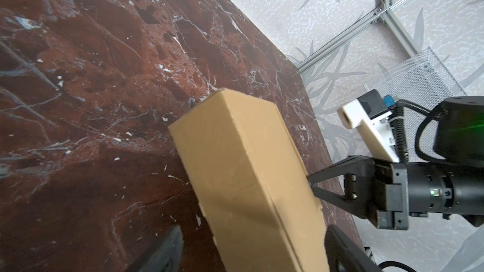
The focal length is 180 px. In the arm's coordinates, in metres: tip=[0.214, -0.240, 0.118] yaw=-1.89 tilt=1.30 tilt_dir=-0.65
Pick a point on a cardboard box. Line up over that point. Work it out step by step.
Cardboard box: at (260, 206)
Spot straight below the gripper: (155, 253)
Gap right in the image: about 0.007 m
Gap up in the image: about 0.015 m
Image right, in the arm's axes = (cos(yaw), sin(yaw)) = (cos(-1.89), sin(-1.89)) = (-0.314, -0.949)
Image up, in the arm's axes = (-sin(yaw), cos(yaw)) = (0.949, -0.314)
Move = gap right * image right + gap up * image up = 0.007 * (-0.314, -0.949) + 0.015 * (0.949, -0.314) = (0.012, -0.011) m
Target = tip + move = (0.214, -0.240) + (0.012, -0.011) = (0.226, -0.251) m
Length of the move = sqrt(0.012^2 + (-0.011)^2) = 0.016 m
Lined up before moving (within 0.02 m)? 0.016 < 0.02, so yes
